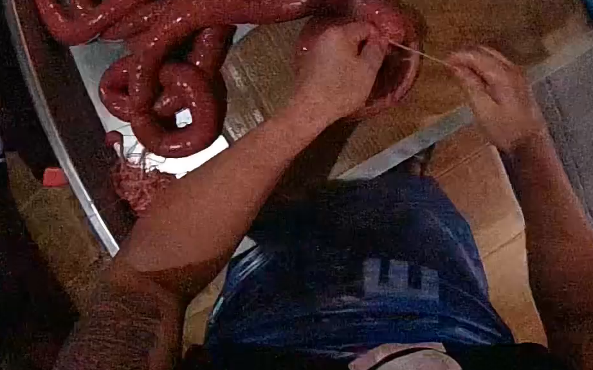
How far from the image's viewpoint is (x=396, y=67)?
0.450m

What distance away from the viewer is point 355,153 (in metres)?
0.514

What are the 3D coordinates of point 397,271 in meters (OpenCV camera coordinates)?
(0.084, 0.074, 0.322)

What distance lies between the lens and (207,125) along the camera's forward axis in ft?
1.746

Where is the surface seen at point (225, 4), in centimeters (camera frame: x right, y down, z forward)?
(-10.4, -23.5, 48.3)

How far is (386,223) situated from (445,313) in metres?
0.234

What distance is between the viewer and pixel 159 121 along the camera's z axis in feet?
1.708

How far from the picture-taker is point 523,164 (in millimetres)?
350

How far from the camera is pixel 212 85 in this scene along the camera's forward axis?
0.519m

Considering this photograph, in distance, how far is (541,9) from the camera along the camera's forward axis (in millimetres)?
457

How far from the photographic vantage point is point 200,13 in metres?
0.480

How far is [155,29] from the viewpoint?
19.02 inches

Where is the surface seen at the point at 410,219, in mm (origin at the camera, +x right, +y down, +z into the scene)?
(152, 48, 517)
